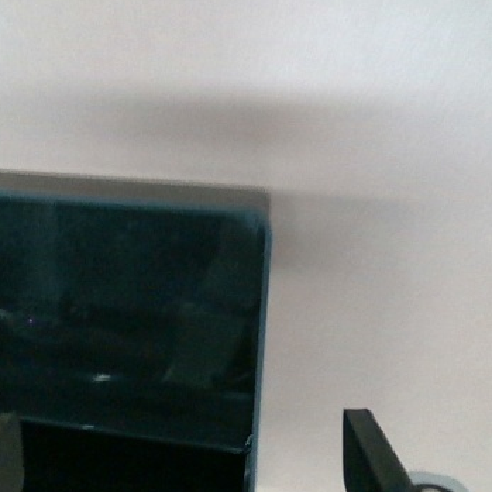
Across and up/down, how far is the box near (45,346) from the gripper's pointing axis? 13.5 centimetres left, 8.2 centimetres down.
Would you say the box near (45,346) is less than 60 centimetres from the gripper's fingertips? Yes.
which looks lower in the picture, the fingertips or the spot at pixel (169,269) The fingertips.
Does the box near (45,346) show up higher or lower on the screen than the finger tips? Higher.
